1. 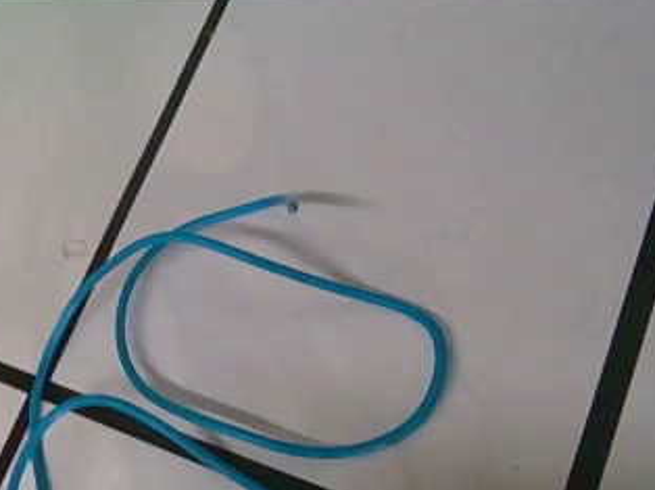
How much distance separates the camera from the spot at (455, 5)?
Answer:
0.163 m
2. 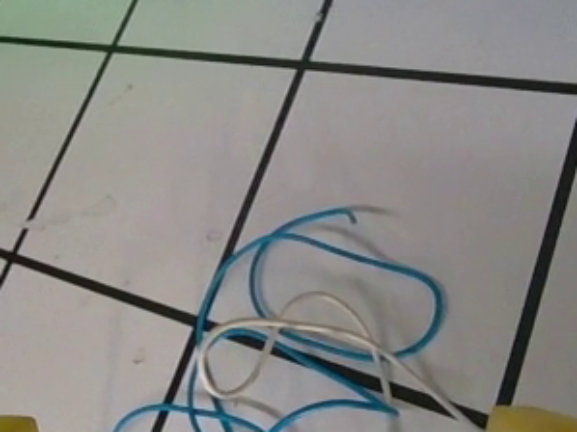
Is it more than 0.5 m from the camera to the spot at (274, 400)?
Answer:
nope
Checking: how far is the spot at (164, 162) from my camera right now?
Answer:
0.289 m
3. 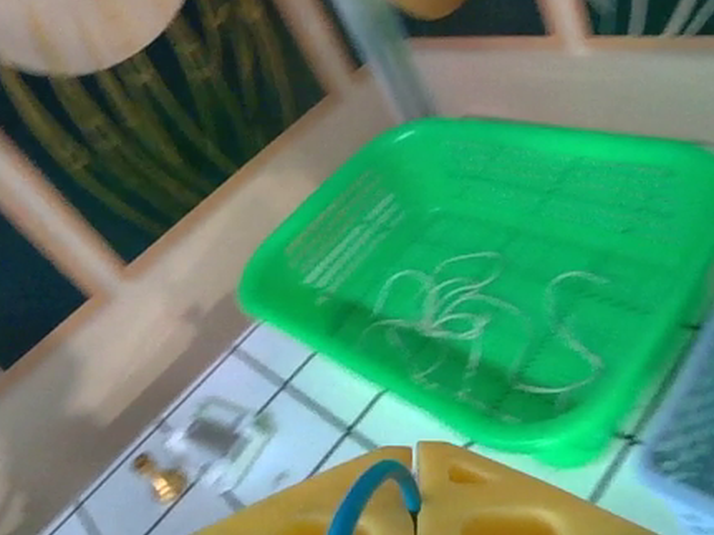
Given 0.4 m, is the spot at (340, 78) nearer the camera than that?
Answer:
nope
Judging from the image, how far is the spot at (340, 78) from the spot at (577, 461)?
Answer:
0.537 m
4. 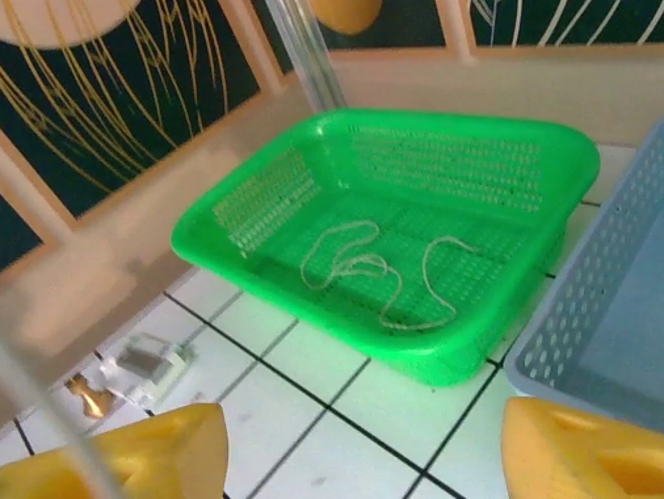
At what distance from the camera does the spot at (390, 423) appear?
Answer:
0.394 m
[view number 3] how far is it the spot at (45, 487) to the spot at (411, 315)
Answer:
0.423 m
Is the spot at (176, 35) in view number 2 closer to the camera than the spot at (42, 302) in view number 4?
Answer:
yep
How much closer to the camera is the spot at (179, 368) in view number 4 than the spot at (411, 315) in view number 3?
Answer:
0.079 m
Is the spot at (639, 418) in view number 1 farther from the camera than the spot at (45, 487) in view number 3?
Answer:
nope
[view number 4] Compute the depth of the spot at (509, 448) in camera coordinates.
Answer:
0.084 m
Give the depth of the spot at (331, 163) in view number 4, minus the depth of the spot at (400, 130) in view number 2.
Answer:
0.394 m
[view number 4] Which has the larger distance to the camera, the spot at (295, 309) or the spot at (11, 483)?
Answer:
the spot at (295, 309)
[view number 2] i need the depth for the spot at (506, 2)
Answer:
0.250 m
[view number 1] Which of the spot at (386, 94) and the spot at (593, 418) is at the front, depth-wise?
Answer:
the spot at (593, 418)
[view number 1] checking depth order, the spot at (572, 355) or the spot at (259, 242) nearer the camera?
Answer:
the spot at (572, 355)
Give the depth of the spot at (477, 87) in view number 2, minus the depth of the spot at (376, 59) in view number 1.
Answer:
0.079 m
